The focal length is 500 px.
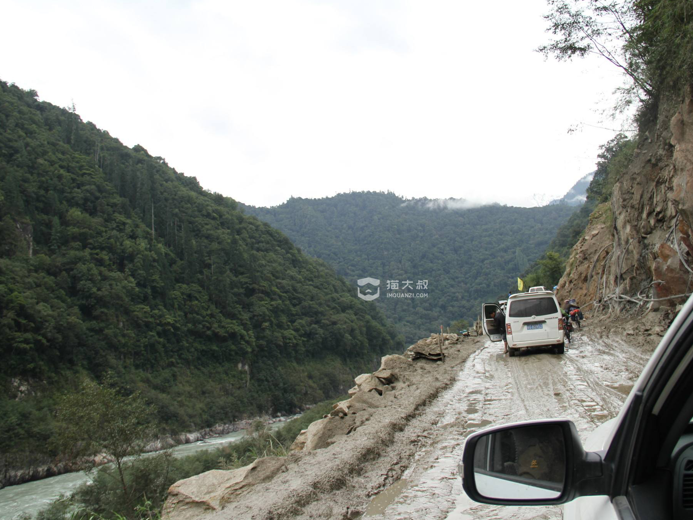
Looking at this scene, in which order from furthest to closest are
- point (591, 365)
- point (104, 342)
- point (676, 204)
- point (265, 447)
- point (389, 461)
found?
point (104, 342) → point (676, 204) → point (591, 365) → point (265, 447) → point (389, 461)

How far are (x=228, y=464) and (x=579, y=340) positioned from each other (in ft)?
39.3

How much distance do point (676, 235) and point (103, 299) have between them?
257 feet

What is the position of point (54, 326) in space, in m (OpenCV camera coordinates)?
(-37.36, 8.53, 65.04)

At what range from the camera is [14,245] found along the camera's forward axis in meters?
75.2

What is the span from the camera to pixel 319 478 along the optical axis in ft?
16.0

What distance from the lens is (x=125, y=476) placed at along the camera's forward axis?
21.8 m

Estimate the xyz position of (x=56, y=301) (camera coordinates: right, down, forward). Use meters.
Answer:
(-40.48, 5.77, 71.11)

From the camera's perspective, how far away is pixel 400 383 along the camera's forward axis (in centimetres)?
1175

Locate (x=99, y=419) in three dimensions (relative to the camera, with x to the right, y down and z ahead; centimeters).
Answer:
(-1240, 800, 2545)

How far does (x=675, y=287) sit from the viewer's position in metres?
15.4

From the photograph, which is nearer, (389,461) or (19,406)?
(389,461)

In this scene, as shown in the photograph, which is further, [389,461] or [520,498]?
[389,461]

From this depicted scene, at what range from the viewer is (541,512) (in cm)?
374

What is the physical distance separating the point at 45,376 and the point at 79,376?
417 centimetres

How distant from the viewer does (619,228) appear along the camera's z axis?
22879 mm

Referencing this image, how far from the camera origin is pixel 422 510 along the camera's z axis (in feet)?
13.6

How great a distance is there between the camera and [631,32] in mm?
17855

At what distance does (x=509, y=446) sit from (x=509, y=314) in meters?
13.4

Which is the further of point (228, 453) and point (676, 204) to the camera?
point (228, 453)

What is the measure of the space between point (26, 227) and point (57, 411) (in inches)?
1618

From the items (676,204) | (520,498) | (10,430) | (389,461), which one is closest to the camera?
(520,498)

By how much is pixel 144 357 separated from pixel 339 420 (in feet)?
248
